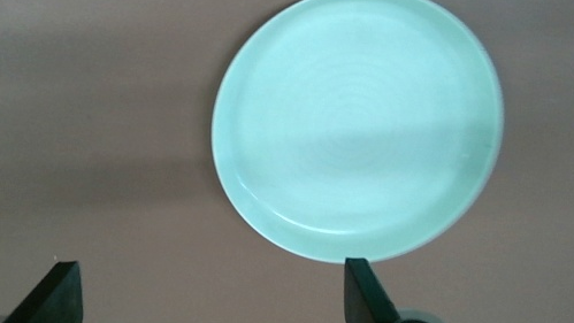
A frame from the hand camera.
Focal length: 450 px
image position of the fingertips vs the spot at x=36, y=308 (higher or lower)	higher
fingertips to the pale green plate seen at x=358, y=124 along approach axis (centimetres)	14.2
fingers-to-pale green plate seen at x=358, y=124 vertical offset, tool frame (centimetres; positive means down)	-3.3
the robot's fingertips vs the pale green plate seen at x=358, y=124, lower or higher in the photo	lower
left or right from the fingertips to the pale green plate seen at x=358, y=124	right
